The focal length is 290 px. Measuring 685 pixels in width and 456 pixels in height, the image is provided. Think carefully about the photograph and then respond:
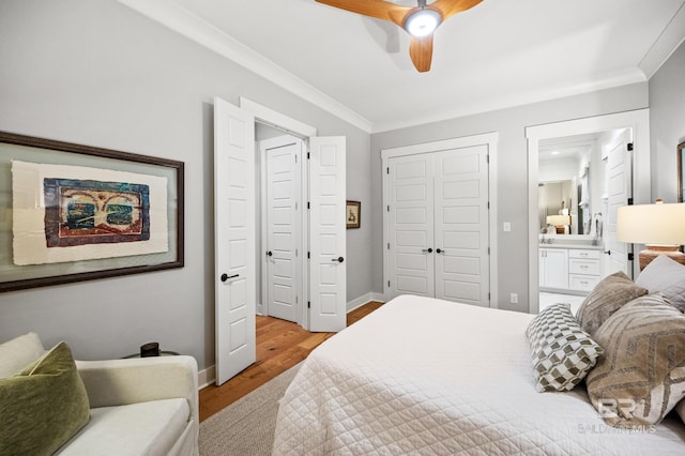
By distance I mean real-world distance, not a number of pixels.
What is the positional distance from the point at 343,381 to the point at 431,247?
3.12m

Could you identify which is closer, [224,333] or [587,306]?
[587,306]

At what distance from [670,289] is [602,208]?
4.30 metres

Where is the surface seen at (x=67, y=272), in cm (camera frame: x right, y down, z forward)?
(-152, 25, 160)

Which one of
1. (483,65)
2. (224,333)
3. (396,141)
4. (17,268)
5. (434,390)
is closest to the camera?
(434,390)

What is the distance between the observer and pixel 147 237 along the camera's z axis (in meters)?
1.92

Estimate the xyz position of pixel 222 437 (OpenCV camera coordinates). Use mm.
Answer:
(-721, 1253, 1737)

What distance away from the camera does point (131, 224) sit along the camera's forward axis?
6.06 feet

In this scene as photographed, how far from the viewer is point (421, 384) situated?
119 cm

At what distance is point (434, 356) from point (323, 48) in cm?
254

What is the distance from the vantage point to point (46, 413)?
1001 millimetres

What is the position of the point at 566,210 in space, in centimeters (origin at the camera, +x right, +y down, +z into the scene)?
(432, -34, 559)

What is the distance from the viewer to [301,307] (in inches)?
142

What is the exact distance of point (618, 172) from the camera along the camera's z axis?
3.25 m

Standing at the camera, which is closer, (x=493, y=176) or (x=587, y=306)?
(x=587, y=306)

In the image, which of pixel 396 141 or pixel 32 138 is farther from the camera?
pixel 396 141

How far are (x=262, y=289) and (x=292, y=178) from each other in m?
1.60

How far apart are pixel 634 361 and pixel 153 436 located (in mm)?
1776

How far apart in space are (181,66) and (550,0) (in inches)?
104

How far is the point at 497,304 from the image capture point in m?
3.70

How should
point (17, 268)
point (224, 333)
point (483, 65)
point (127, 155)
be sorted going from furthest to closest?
1. point (483, 65)
2. point (224, 333)
3. point (127, 155)
4. point (17, 268)

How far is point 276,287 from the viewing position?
3902mm

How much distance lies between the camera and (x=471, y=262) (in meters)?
3.85
